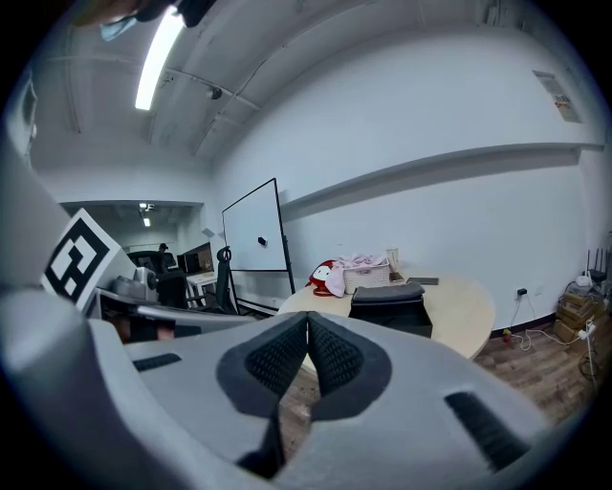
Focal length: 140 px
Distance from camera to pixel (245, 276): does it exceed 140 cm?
Yes

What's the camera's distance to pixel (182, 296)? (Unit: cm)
Around 67.2 cm

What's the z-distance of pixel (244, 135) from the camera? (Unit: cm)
Around 186.4 cm

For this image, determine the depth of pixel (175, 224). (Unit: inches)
Around 169.7 in

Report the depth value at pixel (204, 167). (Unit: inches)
Around 98.7 in

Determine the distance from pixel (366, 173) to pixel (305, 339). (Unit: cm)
Around 113.9 cm

